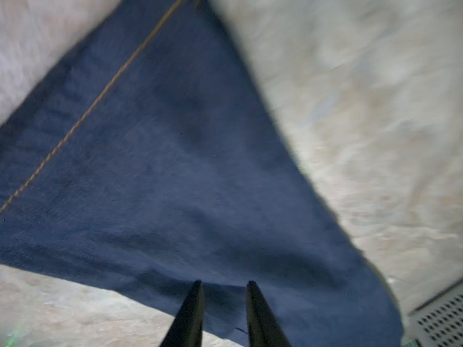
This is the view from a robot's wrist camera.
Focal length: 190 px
Question: Is the gripper's aim off the denim seen at [161, 165] by no more than 0.9 inches?
[1] No
[2] Yes
Answer: [1]

Question: How far does the hand have to reach forward to get level with the denim seen at [161, 165]?
[1] 1.0 inches
[2] 2.1 inches
Answer: [2]

